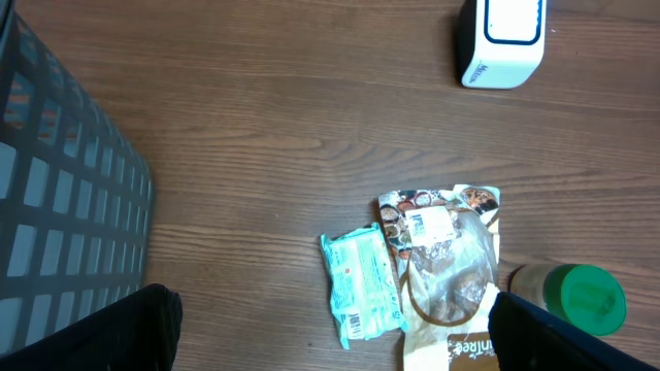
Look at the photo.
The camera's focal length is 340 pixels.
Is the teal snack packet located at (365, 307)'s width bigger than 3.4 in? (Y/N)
N

